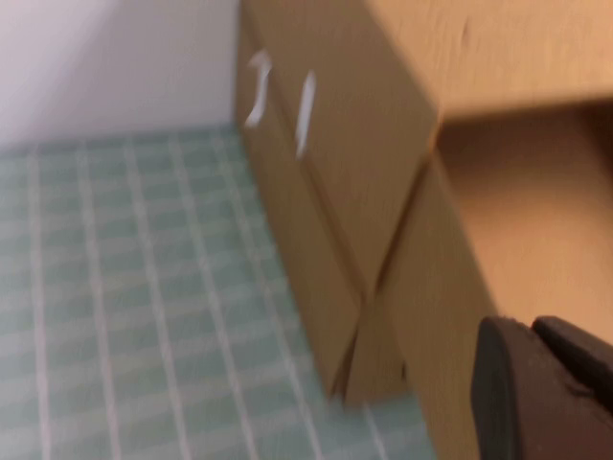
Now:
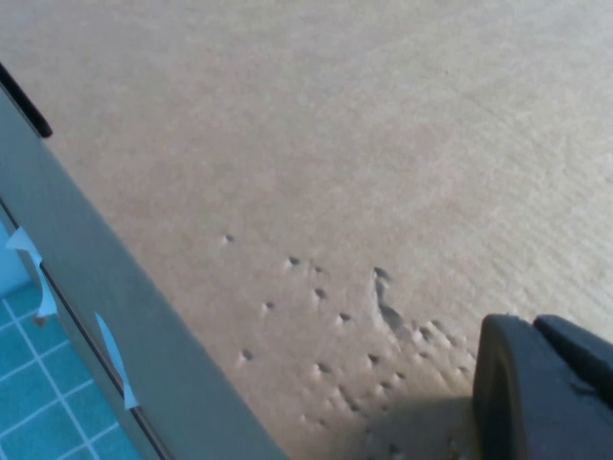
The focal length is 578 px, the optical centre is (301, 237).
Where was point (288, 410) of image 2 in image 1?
[427, 59]
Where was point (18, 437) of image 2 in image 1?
[212, 210]
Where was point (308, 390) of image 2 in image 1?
[437, 56]
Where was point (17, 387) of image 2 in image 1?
[218, 185]
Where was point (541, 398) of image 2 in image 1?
on the gripper
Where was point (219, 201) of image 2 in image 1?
out of view
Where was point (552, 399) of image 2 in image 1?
on the gripper
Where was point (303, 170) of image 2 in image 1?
out of view
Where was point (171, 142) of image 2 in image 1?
out of view
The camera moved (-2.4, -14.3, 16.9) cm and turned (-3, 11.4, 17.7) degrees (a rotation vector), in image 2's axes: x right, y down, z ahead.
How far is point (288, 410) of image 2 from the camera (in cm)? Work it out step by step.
Same point in image 1: (427, 59)
Lens distortion: small
Corrected for the turn = (427, 59) rotated by (3, -11.4, -17.7) degrees = (248, 16)
Parallax in y = 16 - 410 = -394 px
Pixels from centre = 16 - 237 = -221 px
Depth = (focal length · move down - pixels from centre · move ahead) / parallax = (578 · (-14.3) - (-221) · 16.9) / (-394) = (-8265.4 - (-3734.9)) / (-394) = -4530.5 / (-394) = 11.5 cm
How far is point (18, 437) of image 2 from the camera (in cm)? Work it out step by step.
Same point in image 1: (212, 210)
Lens distortion: small
Corrected for the turn = (212, 210) rotated by (3, -11.4, -17.7) degrees = (81, 226)
Parallax in y = 226 - 437 = -211 px
Pixels from centre = 226 - 237 = -11 px
Depth = (focal length · move down - pixels from centre · move ahead) / parallax = (578 · (-14.3) - (-11) · 16.9) / (-211) = (-8265.4 - (-185.9)) / (-211) = -8079.5 / (-211) = 38.3 cm
